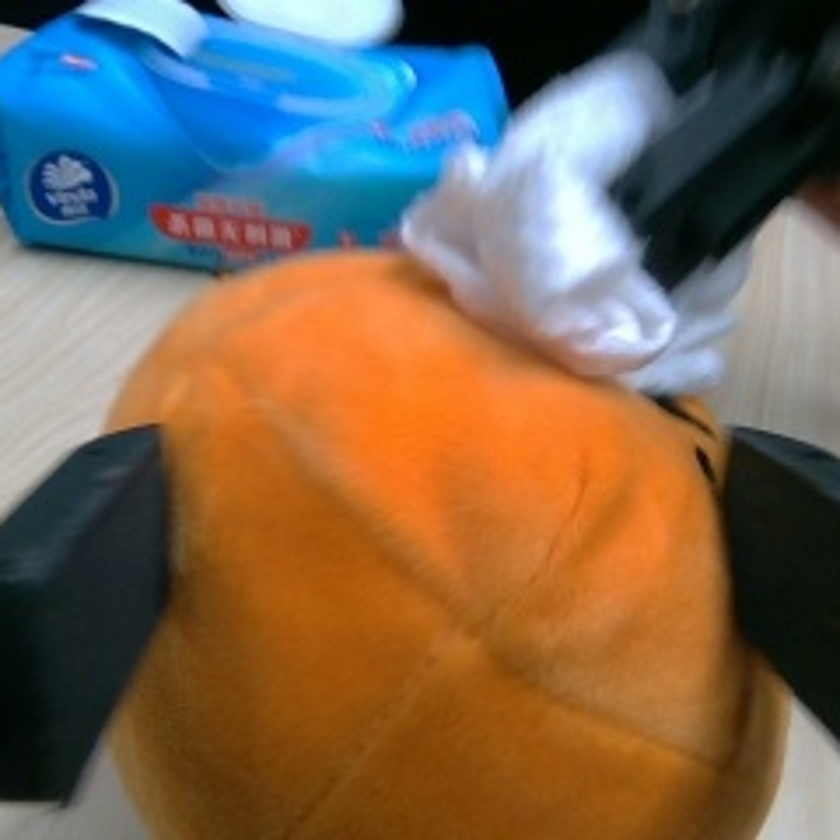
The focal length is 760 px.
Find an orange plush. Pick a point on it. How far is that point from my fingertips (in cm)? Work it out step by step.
Where the fingertips would meet: at (439, 470), depth ~ 11.4 cm
Orange plush: at (449, 663), depth ~ 7.5 cm
Forward = object depth - fingertip depth = 7.5 - 11.4 = -3.9 cm
Right of the fingertips ~ -0.2 cm
Down from the fingertips ~ 1.6 cm
Total distance = sqrt(forward**2 + right**2 + down**2) = sqrt((-3.9)**2 + (-0.2)**2 + 1.6**2) = 4.2 cm
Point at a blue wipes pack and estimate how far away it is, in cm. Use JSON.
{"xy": [243, 148], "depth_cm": 26.8}
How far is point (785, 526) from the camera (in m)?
0.078
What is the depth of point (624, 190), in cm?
9.6
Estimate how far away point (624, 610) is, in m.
0.077
